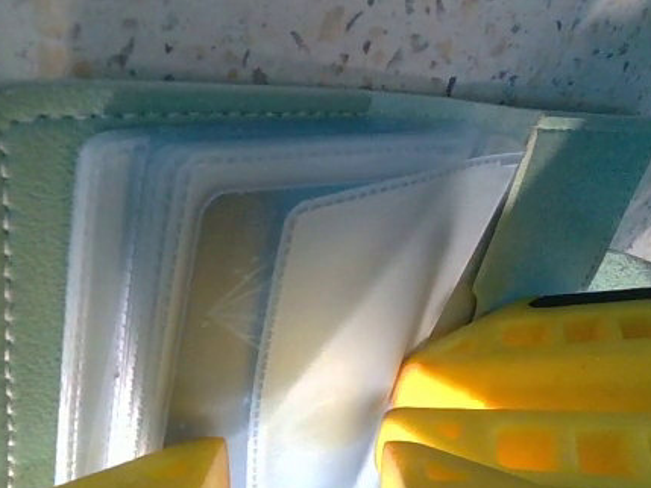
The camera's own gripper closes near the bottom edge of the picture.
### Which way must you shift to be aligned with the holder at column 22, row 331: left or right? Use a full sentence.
The holder at column 22, row 331 lies to the gripper's left.

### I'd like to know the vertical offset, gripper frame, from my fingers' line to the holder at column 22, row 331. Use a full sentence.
To bring the jaws onto the holder at column 22, row 331 vertically in the wrist view, the gripper should travel 2.8 cm up.

